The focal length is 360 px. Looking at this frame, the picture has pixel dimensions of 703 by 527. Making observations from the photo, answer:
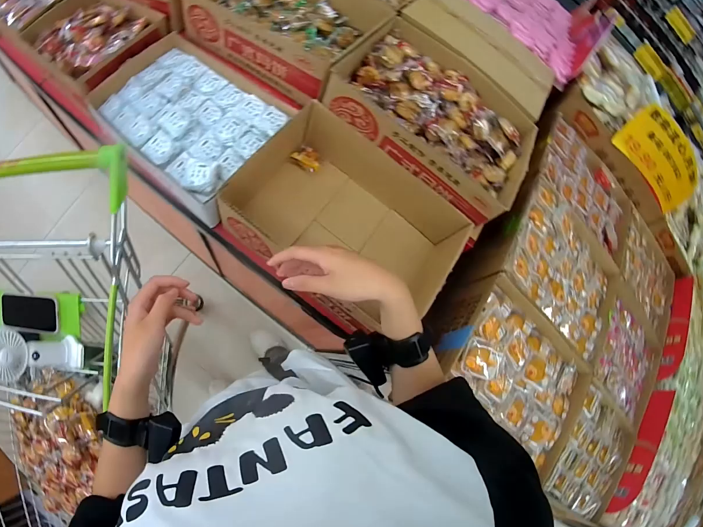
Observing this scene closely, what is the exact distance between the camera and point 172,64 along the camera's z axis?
0.633 meters

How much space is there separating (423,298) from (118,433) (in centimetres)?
52.0

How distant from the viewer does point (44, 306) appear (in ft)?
1.553

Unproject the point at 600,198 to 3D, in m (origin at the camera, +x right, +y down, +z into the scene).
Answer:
(0.734, -0.176, 0.835)

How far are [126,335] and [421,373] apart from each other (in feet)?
1.078

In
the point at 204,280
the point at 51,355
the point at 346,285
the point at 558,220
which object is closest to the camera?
the point at 346,285

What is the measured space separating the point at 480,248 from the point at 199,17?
78.5 centimetres

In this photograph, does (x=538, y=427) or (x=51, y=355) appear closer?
(x=51, y=355)

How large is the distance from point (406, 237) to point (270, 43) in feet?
1.587

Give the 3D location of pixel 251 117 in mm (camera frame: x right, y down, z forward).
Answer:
(-192, -295, 651)

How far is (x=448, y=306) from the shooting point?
2.400ft

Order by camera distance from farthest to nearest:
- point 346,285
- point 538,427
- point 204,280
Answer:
point 204,280 > point 538,427 > point 346,285

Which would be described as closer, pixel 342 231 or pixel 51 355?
pixel 51 355

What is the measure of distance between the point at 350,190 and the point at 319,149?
0.363 ft

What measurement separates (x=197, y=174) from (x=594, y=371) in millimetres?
951

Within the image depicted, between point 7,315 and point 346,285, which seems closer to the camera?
point 346,285

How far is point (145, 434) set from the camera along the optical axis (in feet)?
1.014

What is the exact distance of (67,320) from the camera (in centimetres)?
49.9

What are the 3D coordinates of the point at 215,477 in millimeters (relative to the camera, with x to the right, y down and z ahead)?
(-91, 157, 210)

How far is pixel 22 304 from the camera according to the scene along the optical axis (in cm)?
46.0

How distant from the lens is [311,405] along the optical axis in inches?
10.69

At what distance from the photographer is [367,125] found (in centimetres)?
60.4

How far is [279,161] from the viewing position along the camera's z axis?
2.330 feet
